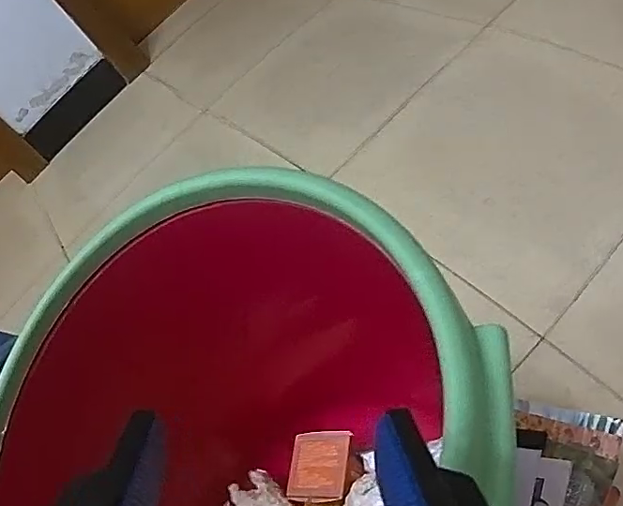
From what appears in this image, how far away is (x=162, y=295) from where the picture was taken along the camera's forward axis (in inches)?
12.06

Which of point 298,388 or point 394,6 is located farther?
point 394,6

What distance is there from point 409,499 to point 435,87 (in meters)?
1.06

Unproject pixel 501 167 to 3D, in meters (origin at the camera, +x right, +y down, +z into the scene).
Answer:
(0.307, -0.139, 0.887)

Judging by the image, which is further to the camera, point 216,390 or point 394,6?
point 394,6

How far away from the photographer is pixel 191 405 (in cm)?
35.3

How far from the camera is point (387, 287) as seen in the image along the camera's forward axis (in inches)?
9.72

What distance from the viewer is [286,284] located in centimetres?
29.9

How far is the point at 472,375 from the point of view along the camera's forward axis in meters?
0.17

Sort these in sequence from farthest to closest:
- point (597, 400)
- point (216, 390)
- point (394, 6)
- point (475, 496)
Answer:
point (394, 6)
point (597, 400)
point (216, 390)
point (475, 496)

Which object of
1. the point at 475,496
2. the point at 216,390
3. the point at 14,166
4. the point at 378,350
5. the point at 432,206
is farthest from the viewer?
the point at 14,166

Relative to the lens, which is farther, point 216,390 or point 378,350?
point 216,390

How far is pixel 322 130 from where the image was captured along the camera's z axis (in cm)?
113.7

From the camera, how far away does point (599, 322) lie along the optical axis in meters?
0.67

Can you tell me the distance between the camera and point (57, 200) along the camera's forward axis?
58.83 inches

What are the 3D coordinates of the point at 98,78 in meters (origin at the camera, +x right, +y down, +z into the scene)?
(-0.650, -0.550, 1.646)

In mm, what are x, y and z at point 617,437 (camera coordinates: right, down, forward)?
(215, 124, 345)

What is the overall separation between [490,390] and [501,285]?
0.63 metres

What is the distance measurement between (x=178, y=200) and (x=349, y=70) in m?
1.03

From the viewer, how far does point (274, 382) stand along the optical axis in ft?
1.21

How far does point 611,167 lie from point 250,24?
1.13 meters

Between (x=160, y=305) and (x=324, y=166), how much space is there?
80.0cm

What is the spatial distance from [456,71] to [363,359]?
0.87 meters
